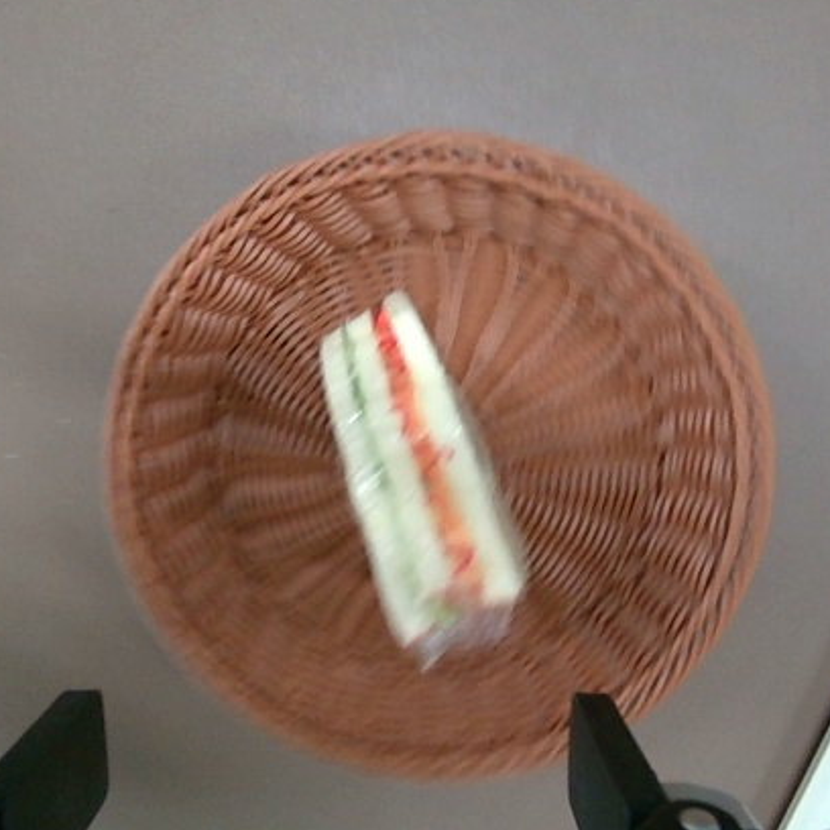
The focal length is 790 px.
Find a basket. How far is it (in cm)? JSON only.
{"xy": [593, 340], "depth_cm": 36.6}
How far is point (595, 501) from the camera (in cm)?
38.1
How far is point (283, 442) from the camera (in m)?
0.389
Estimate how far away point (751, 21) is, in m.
0.345
